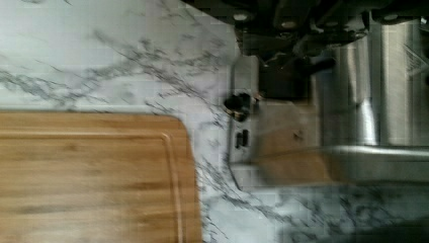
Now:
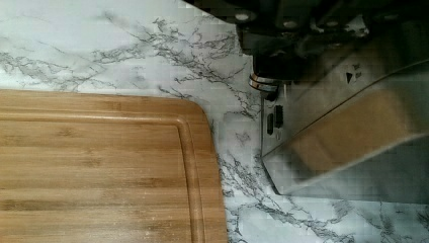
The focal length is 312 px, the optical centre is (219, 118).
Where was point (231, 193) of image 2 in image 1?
[203, 189]
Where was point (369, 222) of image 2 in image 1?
[304, 205]
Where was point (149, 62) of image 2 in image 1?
[136, 79]
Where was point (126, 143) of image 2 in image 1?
[122, 154]
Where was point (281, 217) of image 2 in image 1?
[241, 204]
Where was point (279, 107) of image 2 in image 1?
[246, 132]
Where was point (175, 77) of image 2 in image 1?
[159, 92]
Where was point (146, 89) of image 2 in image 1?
[135, 105]
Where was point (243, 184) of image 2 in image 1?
[213, 181]
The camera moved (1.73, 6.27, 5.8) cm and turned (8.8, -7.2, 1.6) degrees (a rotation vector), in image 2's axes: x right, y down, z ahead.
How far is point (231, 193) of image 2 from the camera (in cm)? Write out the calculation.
Same point in image 1: (203, 189)
Lens distortion: small
Corrected for the turn = (203, 189) rotated by (-8.8, 7.2, -1.6) degrees = (245, 242)
Parallax in y = 242 - 193 = 49 px
Pixels from centre = 242 - 118 = 124 px
Depth = (focal length * move down - pixels from centre * move ahead) / parallax = (312 * 6.27 - 124 * 5.8) / 49 = (1956.24 - 719.2) / 49 = 1237.04 / 49 = 25.2 cm
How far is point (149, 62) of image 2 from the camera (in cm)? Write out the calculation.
Same point in image 1: (136, 79)
Lens distortion: small
Corrected for the turn = (136, 79) rotated by (-8.8, 7.2, -1.6) degrees = (177, 129)
Parallax in y = 129 - 62 = 67 px
Pixels from centre = 129 - 118 = 11 px
Depth = (focal length * move down - pixels from centre * move ahead) / parallax = (312 * 6.27 - 11 * 5.8) / 67 = (1956.24 - 63.8) / 67 = 1892.44 / 67 = 28.2 cm
